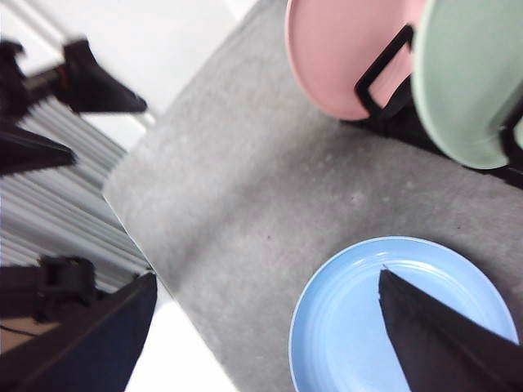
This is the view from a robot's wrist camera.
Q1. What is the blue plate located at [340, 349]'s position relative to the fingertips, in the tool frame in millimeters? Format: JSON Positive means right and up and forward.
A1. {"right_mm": 71, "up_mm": -201, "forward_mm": 180}

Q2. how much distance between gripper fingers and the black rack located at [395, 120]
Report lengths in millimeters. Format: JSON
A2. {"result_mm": 390}

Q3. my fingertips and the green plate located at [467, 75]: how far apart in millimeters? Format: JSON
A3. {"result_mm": 310}

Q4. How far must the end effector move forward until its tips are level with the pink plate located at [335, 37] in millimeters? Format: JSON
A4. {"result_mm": 395}

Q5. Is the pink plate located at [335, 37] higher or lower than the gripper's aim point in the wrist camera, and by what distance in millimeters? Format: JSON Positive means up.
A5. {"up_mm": 89}

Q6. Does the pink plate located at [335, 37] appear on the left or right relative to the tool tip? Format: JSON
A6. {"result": "right"}

